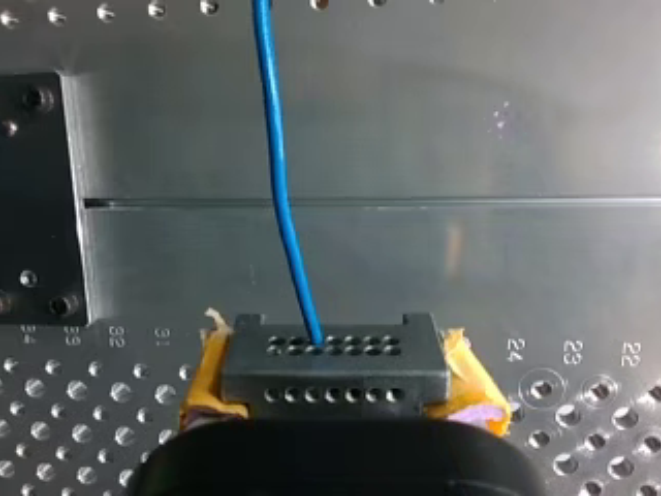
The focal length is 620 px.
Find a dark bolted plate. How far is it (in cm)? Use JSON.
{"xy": [17, 195], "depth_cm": 24.8}
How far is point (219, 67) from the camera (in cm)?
22.8
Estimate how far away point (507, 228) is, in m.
0.224
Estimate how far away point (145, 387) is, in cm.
26.2
